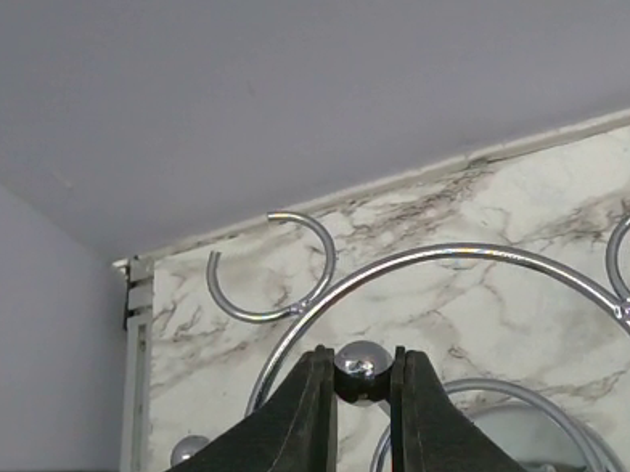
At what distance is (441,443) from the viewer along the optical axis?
8.5 cm

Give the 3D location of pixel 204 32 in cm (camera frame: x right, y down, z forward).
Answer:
(-7.0, -13.1, 43.0)

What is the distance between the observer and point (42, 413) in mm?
487

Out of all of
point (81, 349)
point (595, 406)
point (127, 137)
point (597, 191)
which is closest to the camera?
point (595, 406)

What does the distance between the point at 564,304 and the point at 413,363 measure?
0.345 metres

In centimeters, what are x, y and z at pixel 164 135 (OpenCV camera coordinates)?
(-11.2, -7.5, 50.2)

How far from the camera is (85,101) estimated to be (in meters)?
0.471

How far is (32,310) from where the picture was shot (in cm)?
51.4

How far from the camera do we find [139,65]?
0.448 metres

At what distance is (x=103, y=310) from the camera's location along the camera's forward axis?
593 mm

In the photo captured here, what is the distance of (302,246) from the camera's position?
1.783 feet

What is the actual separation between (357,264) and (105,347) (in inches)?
9.40

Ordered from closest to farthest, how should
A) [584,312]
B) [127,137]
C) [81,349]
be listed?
[584,312] → [127,137] → [81,349]

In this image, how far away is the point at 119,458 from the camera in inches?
20.50

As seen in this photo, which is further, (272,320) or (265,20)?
(272,320)

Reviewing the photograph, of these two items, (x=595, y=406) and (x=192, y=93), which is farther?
(x=192, y=93)

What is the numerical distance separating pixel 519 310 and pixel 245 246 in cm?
24.7

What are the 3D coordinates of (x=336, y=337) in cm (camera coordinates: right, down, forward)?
(1.7, 7.9, 48.7)

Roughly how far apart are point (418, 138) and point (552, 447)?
268 millimetres

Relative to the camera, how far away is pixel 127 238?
23.63 inches

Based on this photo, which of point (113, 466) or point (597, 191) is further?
point (113, 466)

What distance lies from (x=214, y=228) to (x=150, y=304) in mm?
87

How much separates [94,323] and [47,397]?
9.4cm
